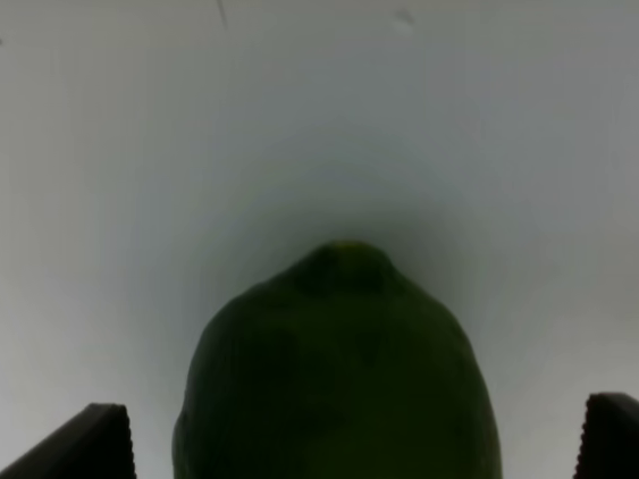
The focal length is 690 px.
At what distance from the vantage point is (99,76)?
143 mm

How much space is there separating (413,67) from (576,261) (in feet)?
0.186

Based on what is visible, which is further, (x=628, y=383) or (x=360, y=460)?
(x=628, y=383)

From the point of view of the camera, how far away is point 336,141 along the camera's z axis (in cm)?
14.8

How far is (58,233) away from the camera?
147 mm

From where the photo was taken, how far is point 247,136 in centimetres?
14.7

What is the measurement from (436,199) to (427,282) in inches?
0.73

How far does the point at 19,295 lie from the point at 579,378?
125mm

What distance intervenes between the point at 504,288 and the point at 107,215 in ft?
0.289

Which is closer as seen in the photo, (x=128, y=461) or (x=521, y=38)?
(x=128, y=461)

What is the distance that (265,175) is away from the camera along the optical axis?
14.8cm

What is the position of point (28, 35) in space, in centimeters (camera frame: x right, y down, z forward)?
(-5.8, -4.1, 14.1)

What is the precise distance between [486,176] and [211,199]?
6.0cm

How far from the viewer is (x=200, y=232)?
14.9cm

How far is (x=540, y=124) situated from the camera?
0.490 ft

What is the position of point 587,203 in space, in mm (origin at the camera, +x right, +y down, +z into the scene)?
(60, -8, 152)

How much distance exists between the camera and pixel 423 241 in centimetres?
15.1

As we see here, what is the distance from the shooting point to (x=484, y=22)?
146 mm

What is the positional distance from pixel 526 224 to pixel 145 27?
0.091 meters

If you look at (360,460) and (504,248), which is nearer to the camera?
(360,460)

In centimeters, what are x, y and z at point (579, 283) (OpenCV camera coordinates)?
(5.9, 1.0, 15.5)
